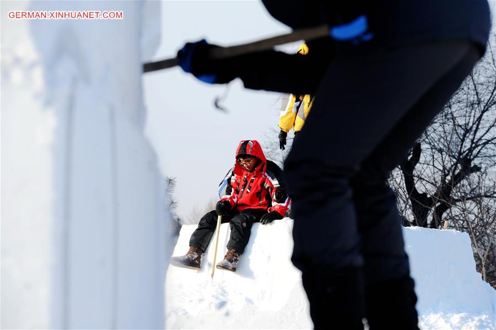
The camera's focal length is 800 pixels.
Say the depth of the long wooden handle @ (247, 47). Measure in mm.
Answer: 2916 millimetres
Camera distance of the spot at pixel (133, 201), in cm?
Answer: 276.8 centimetres
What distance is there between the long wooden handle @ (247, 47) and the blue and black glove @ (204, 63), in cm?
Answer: 18.3 centimetres
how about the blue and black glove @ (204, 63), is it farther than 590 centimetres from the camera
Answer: no
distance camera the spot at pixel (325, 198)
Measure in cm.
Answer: 274.2 centimetres
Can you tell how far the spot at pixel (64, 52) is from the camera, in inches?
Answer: 106.9 inches
